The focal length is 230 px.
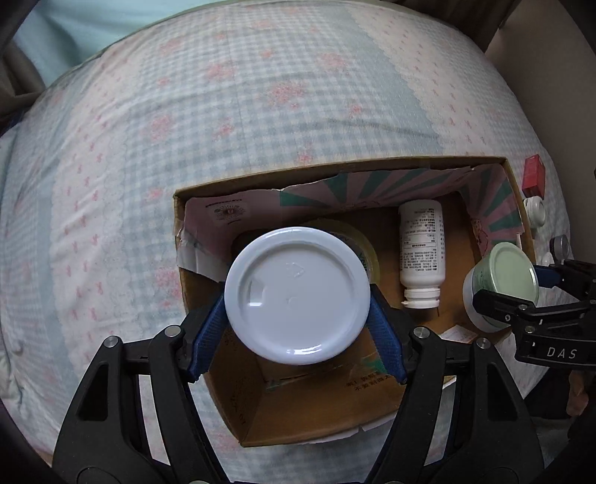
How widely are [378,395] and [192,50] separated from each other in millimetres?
501

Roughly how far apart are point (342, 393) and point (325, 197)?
0.153m

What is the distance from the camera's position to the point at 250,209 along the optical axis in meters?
0.162

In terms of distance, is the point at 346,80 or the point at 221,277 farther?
the point at 346,80

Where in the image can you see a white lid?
(297, 294)

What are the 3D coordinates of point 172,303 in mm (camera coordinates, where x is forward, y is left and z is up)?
(199, 128, -76)

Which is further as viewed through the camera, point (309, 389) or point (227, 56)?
point (227, 56)

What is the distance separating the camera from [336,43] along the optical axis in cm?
28.8

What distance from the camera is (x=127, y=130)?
0.232 meters

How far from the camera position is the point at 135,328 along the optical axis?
187 mm

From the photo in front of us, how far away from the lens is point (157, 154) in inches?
8.96

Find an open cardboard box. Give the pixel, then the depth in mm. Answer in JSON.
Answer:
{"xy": [298, 421], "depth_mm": 115}

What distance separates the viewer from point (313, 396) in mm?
145

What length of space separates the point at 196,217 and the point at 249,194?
38 mm

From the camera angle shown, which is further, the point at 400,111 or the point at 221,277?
the point at 400,111

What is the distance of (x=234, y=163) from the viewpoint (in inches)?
9.13

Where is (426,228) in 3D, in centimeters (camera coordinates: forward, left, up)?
(19.0, -12.0, 0.0)

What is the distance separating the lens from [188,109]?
242mm

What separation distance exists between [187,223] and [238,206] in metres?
0.039
